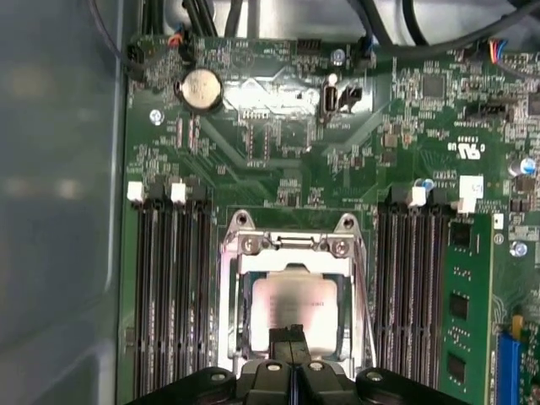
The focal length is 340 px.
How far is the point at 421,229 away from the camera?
17.2 centimetres

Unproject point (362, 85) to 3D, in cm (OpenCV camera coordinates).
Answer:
(5.0, -6.4, 17.7)

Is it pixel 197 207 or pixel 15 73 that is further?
pixel 197 207

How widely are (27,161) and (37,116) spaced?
16 mm

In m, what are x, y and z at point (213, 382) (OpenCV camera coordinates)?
(-0.016, 0.051, 0.097)

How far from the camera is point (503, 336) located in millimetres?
174

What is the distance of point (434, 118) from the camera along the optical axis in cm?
17.8

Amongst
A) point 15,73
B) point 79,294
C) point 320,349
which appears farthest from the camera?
point 320,349

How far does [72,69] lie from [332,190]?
0.128 meters

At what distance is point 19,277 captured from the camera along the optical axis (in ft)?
0.344

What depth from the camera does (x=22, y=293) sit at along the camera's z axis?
10.6 centimetres

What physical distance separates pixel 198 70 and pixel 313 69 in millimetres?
60

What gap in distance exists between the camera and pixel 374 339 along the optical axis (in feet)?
0.571

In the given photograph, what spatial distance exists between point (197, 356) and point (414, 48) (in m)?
0.193

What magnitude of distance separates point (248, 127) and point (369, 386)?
0.129 metres

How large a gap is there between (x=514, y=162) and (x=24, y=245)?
0.737 ft

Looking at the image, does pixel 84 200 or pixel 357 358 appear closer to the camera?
pixel 84 200

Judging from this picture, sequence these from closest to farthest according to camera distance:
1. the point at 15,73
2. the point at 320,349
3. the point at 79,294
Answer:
the point at 15,73 < the point at 79,294 < the point at 320,349

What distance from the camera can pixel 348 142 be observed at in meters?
0.177

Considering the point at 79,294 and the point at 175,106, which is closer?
the point at 79,294

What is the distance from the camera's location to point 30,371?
0.112 metres

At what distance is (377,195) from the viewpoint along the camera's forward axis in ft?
0.580

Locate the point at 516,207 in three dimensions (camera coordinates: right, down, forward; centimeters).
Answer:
(13.3, 0.1, 17.7)
